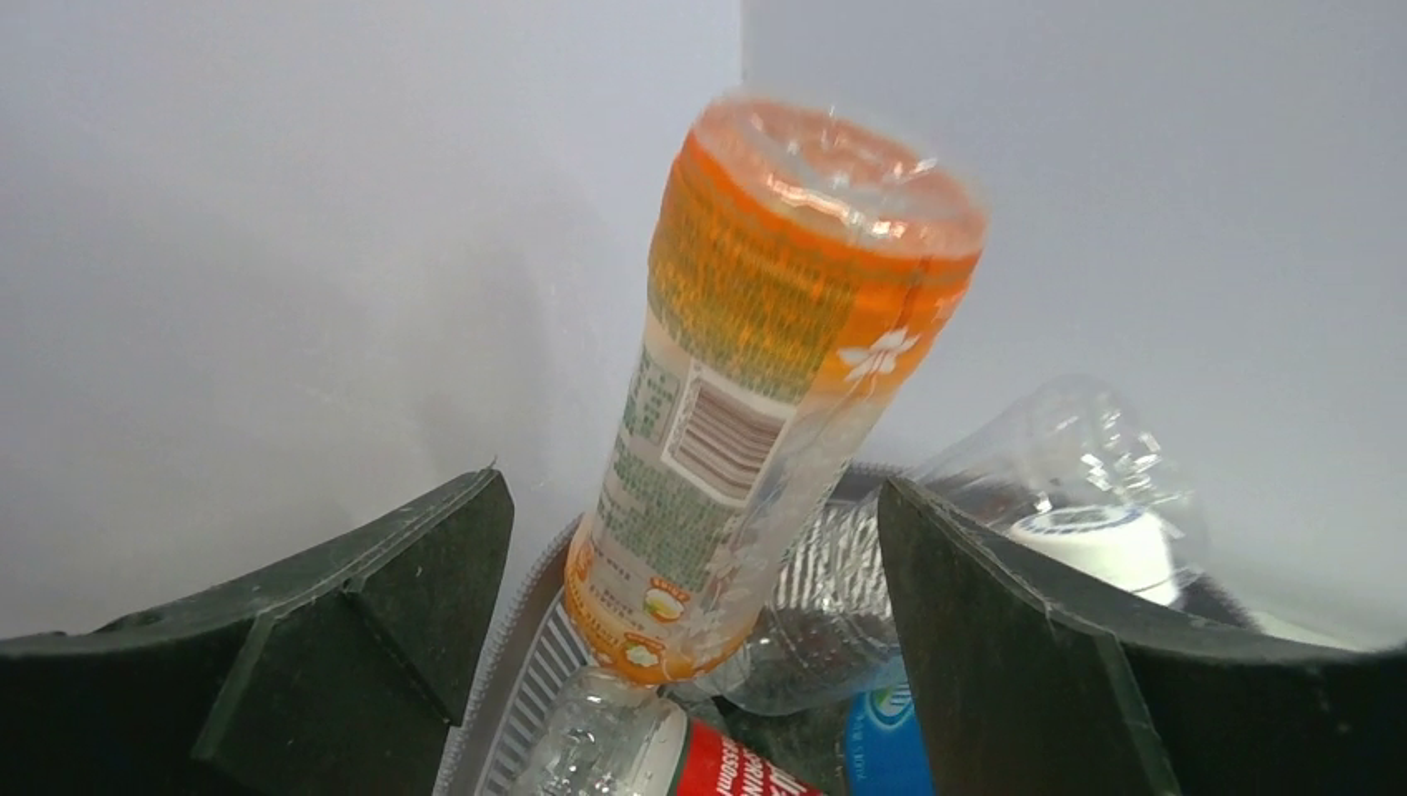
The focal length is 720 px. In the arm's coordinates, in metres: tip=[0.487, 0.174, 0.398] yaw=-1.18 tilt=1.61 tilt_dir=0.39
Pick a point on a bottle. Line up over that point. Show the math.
Bottle: at (623, 747)
Going straight down, the gripper lands at: (705, 633)
Gap right in the image ~ -0.025 m
Gap up in the image ~ -0.023 m
Image right, in the arm's axes = (cos(yaw), sin(yaw)) = (cos(-1.18), sin(-1.18)) = (0.381, -0.925)
Image up, in the arm's axes = (-sin(yaw), cos(yaw)) = (0.925, 0.381)
Move = gap right * image right + gap up * image up = -0.025 * (0.381, -0.925) + (-0.023) * (0.925, 0.381) = (-0.031, 0.014) m
Target = tip + move = (0.487, 0.174) + (-0.031, 0.014) = (0.456, 0.188) m
Distance to move = sqrt((-0.031)**2 + 0.014**2) = 0.034 m
Lined up to begin with (within 0.02 m)? 0.034 >= 0.02, so no
